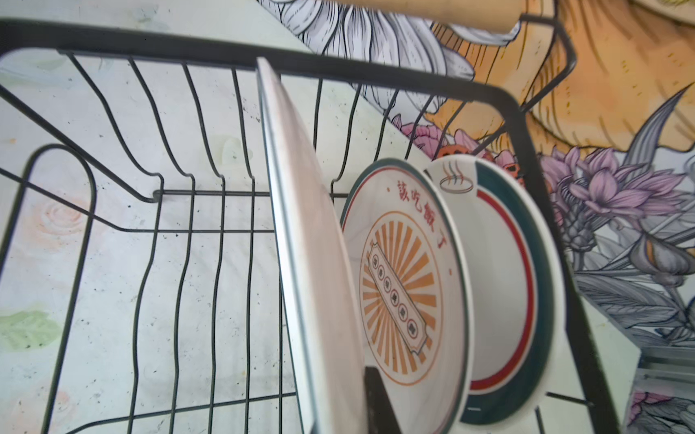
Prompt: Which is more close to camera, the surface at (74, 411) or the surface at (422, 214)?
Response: The surface at (422, 214).

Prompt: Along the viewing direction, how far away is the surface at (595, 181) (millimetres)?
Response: 261 millimeters.

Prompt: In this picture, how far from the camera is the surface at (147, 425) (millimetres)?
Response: 216 millimeters.

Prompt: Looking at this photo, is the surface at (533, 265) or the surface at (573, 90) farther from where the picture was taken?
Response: The surface at (573, 90).

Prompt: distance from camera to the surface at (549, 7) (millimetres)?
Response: 205 millimeters.

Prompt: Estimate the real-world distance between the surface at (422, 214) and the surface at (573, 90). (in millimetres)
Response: 185 millimeters.

